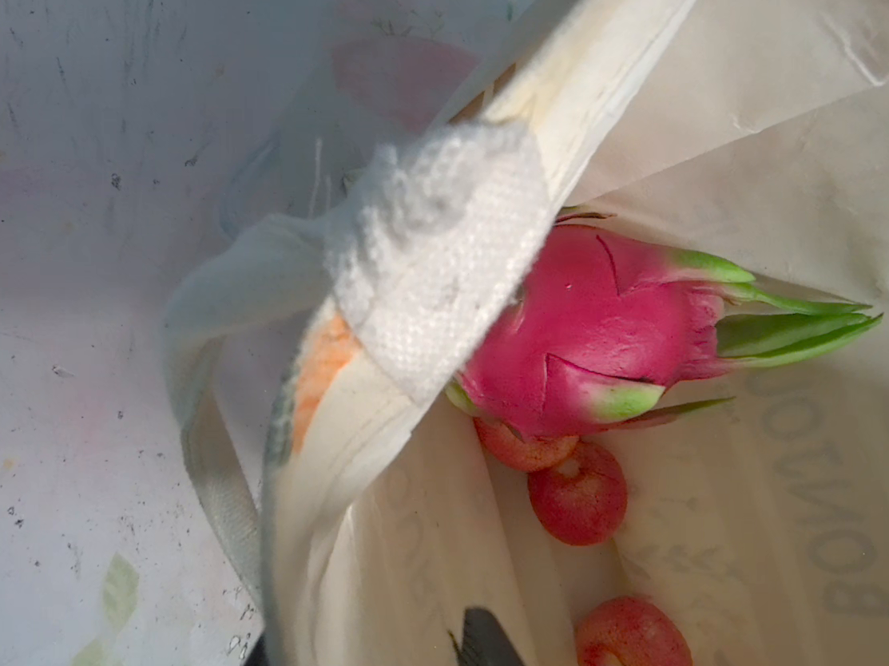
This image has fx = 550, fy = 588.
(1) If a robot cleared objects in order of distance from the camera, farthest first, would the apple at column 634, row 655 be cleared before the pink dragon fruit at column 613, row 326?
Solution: yes
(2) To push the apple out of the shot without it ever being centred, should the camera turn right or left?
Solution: left
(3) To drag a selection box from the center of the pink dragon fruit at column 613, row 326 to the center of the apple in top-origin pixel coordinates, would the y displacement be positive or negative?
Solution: positive
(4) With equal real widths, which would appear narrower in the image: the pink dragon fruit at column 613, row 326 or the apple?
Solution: the apple
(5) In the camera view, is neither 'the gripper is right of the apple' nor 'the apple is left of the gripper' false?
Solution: no
